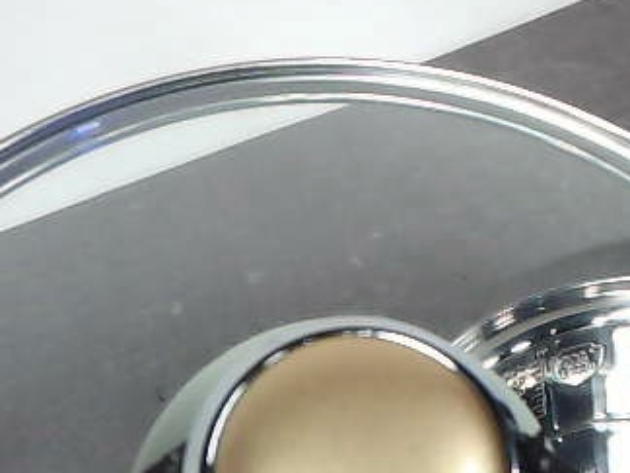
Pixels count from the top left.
[INFO] camera-to-point (x=479, y=384) distance: 0.110 m
[INFO] the lid at (x=72, y=308) camera distance: 0.731 m
[INFO] Distance (point (x=325, y=265), the lid at (x=72, y=308)): 0.212 m
[INFO] depth reading for point (x=28, y=361): 0.696 m
[INFO] camera range to point (x=28, y=464): 0.615 m
[INFO] depth reading for point (x=245, y=238): 0.747 m
[INFO] distance from point (x=479, y=384) to point (x=164, y=271): 0.646 m
[INFO] distance from camera to point (x=226, y=49): 0.793 m
